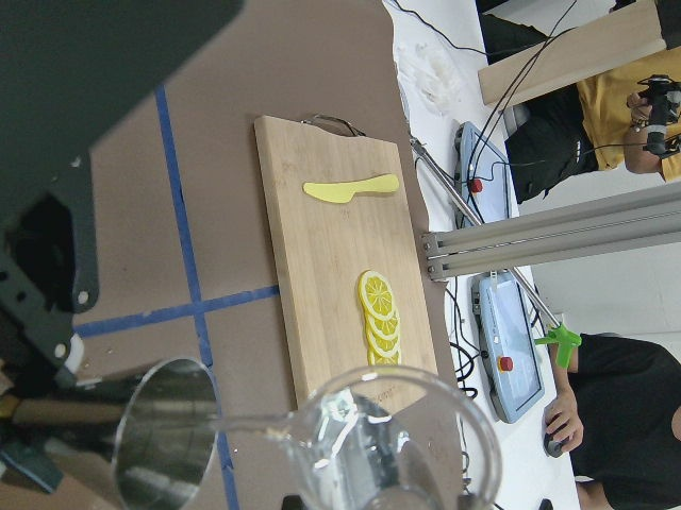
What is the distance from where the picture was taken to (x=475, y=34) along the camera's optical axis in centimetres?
130.0

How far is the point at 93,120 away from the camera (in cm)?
6.6

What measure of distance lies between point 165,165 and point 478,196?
2.561 feet

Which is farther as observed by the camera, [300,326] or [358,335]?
[358,335]

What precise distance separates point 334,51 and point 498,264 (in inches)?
13.37

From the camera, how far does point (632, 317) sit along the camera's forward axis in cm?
225.7

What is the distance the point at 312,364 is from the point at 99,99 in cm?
42.5

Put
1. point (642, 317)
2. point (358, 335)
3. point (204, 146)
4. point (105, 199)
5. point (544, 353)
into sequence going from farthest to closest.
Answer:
point (642, 317), point (544, 353), point (358, 335), point (204, 146), point (105, 199)

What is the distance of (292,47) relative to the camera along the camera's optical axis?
1.826 feet

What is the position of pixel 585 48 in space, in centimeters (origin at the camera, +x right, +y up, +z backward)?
(55.3, 46.6, -111.4)

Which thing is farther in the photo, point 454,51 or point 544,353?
point 544,353

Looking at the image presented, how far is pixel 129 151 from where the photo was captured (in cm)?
38.4

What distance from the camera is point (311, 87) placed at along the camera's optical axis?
0.571 meters

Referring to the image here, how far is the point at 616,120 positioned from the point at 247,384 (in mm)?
1468

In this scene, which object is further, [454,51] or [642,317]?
[642,317]

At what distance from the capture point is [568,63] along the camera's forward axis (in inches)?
44.87

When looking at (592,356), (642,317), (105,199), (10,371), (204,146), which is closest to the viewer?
(10,371)

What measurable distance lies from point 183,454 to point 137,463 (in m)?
0.015

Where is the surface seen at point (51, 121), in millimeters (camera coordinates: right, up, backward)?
(-37, 17, -62)

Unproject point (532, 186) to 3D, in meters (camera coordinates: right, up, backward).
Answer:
(0.565, 0.199, -1.457)

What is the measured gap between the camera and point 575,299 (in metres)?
2.408

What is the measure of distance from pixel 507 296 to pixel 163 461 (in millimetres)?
1020

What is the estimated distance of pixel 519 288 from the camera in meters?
1.145
